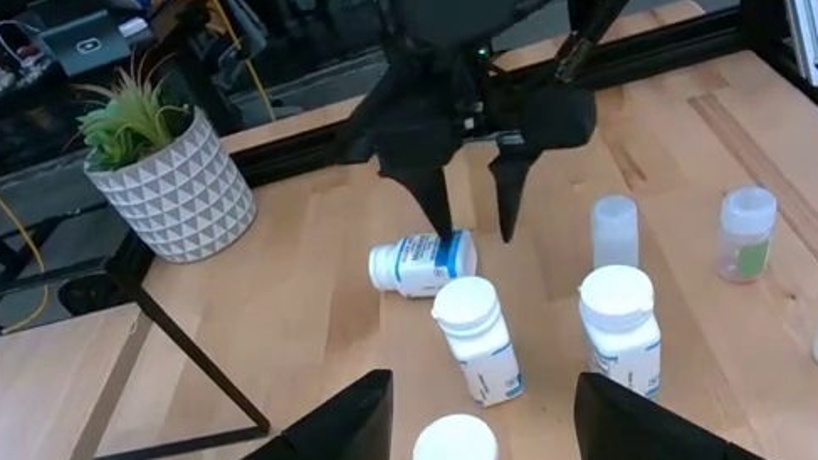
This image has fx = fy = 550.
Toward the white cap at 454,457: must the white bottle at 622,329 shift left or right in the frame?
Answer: left
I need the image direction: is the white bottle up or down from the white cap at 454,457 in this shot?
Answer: up
